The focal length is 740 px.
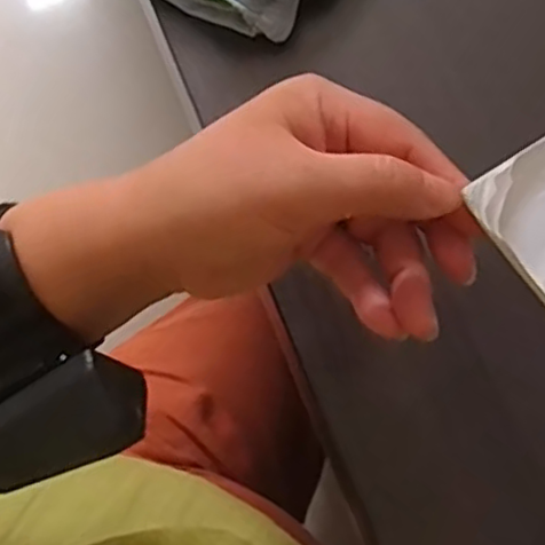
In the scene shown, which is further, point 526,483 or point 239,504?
point 239,504

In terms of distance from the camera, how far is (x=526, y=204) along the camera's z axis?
0.26m

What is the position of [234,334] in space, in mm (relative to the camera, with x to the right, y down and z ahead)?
(-29, 44, 559)

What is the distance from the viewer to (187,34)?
0.38 m

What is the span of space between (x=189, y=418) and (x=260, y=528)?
141mm

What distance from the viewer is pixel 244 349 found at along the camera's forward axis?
552 millimetres

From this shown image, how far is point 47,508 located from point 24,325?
0.17 metres

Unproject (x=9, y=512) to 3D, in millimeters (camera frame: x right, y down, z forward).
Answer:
(-138, 124, 407)

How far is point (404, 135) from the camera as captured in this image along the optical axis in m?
0.26

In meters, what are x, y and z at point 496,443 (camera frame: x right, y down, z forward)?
(0.098, 0.073, 0.336)

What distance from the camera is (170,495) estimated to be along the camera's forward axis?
417 mm

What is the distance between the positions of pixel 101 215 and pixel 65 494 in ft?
0.72

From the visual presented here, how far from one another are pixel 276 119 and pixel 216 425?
32.9cm

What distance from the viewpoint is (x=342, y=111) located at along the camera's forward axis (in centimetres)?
25.5

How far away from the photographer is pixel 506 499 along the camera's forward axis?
0.33m

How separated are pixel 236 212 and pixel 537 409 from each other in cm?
17.8

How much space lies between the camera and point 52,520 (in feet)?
1.31

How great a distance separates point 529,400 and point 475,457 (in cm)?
3.4

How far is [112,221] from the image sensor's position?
0.815 ft
